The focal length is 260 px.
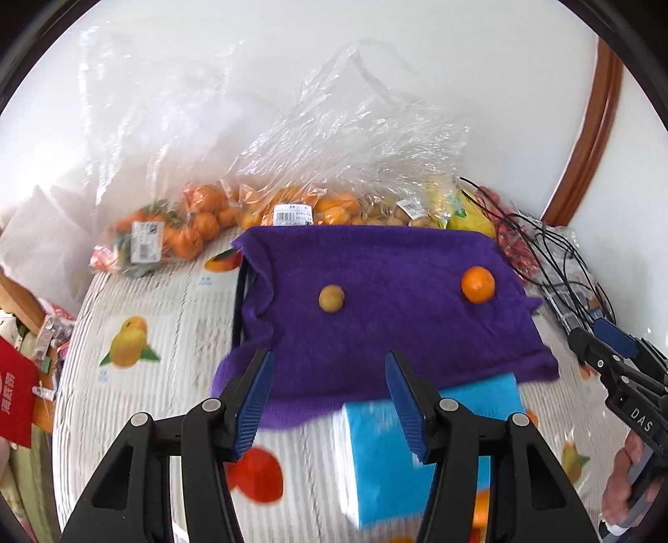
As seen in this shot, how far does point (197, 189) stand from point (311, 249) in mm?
181

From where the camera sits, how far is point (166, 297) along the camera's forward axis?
25.7cm

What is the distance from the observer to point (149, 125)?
0.695ft

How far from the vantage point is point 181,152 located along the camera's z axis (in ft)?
0.848

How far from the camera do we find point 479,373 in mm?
198

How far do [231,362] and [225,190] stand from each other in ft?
0.755

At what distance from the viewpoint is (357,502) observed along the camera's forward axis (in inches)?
4.51

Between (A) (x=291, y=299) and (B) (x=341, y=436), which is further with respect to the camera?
(A) (x=291, y=299)

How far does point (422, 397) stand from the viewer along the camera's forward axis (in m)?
0.079

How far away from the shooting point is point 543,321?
0.281 metres

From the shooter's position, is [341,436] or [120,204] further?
[120,204]

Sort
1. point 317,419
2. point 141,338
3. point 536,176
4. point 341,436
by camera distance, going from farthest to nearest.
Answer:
point 536,176, point 141,338, point 317,419, point 341,436

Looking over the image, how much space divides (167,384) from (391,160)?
36.4 cm

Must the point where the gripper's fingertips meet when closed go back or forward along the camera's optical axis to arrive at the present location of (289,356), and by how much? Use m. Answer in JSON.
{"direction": "forward", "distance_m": 0.098}

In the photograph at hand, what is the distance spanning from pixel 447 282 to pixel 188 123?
1.274 ft

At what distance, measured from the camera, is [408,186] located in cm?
32.0

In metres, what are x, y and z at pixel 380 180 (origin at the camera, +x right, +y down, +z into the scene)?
(0.064, -0.143, 0.309)

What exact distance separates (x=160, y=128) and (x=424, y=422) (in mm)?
377

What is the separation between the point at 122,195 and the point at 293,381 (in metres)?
0.318

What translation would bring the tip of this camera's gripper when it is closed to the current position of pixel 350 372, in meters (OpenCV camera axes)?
(0.019, 0.040, 0.094)

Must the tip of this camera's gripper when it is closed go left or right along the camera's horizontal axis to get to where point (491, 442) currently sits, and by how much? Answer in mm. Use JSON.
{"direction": "right", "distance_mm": 52}

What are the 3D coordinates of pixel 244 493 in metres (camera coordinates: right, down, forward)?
(-0.069, 0.163, 0.149)

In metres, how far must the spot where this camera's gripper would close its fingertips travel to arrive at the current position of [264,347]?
0.106

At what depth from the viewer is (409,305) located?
27.8 cm

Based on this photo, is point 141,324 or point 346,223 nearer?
point 141,324

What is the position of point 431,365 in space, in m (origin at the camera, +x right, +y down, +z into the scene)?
(0.100, 0.074, 0.234)

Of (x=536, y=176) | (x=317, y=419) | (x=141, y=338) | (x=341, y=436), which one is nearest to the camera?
(x=341, y=436)
